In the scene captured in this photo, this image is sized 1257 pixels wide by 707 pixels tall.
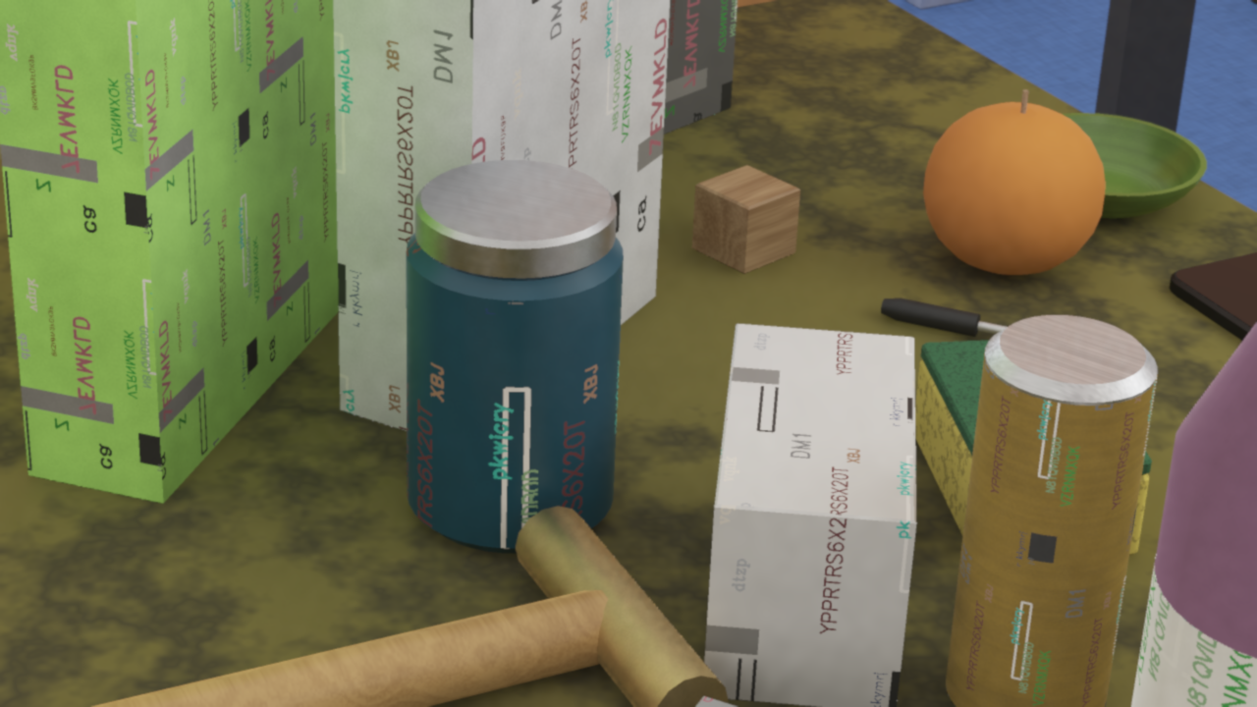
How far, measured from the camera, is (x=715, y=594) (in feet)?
2.738

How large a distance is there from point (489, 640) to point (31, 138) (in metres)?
0.238

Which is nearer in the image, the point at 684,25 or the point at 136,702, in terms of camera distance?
the point at 136,702

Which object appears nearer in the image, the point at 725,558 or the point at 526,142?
the point at 725,558

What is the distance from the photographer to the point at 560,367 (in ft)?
2.916

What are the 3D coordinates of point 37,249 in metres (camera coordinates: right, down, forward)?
(-0.209, -0.037, 0.912)

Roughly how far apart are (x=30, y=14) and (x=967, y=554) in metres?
0.360

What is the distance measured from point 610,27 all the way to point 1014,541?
0.984 ft

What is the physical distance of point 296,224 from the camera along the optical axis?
3.353ft

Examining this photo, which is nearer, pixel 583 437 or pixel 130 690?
pixel 130 690

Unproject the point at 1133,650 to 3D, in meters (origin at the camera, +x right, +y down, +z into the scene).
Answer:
(0.174, 0.102, 0.889)

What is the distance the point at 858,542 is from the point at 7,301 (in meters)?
0.432

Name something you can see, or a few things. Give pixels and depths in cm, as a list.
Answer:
- can (1049, 514): 79.4 cm
- jar (512, 350): 88.1 cm

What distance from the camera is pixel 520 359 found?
2.896ft

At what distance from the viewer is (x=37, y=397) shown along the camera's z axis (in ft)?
3.090

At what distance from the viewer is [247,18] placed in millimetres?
942

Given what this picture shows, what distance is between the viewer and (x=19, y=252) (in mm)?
915

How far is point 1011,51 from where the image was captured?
154.32 inches
